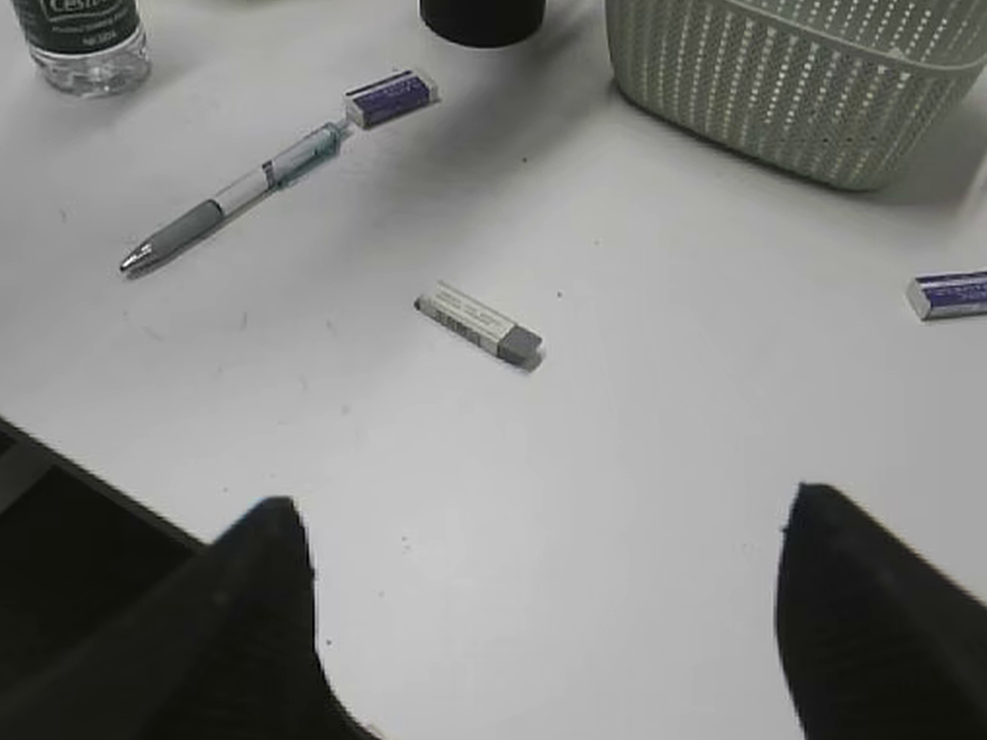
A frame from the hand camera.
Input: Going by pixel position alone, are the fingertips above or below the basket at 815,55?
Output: below
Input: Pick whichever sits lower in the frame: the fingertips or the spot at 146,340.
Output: the fingertips
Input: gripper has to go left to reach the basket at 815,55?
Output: no
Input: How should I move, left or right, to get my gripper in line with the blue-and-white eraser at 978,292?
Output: right
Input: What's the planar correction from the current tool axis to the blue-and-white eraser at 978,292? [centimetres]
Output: 21.3 cm right, 8.6 cm down
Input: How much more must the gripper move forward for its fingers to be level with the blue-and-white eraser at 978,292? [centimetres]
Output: about 33.4 cm
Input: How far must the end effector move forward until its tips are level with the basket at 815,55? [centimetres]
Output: about 37.4 cm
